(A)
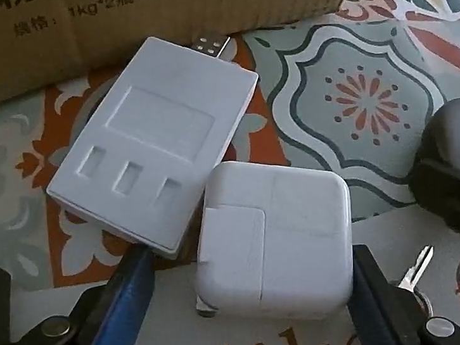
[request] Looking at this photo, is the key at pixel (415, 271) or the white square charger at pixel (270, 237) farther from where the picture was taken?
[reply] key
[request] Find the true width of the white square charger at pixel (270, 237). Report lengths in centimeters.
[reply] 4.2
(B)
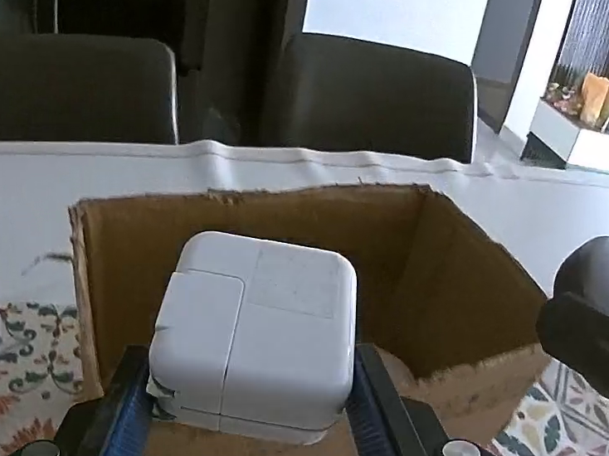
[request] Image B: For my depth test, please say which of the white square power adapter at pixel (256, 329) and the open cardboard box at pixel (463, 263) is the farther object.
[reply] open cardboard box
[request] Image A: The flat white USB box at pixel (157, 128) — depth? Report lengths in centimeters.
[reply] 12.9
